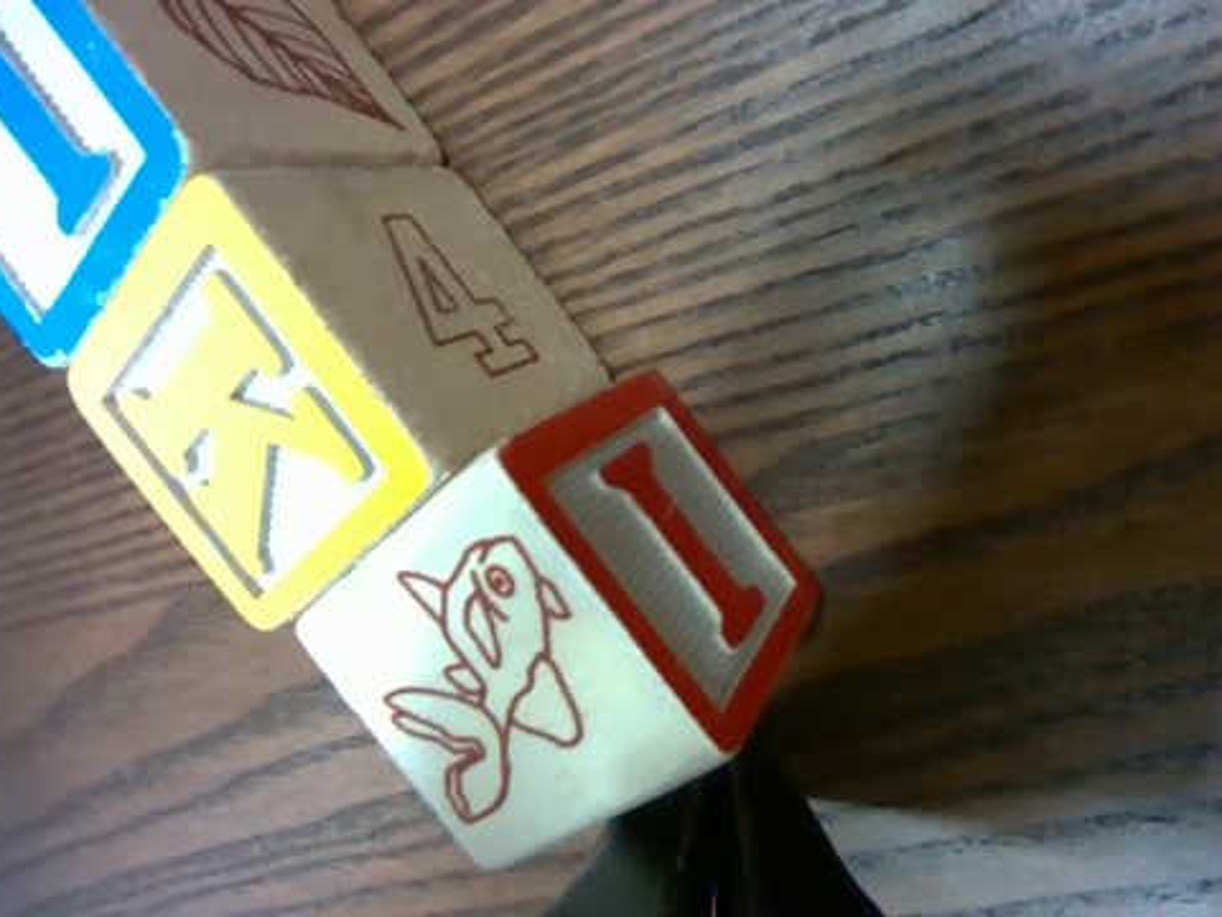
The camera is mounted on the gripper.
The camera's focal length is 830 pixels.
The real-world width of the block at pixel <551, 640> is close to 4.1 cm.
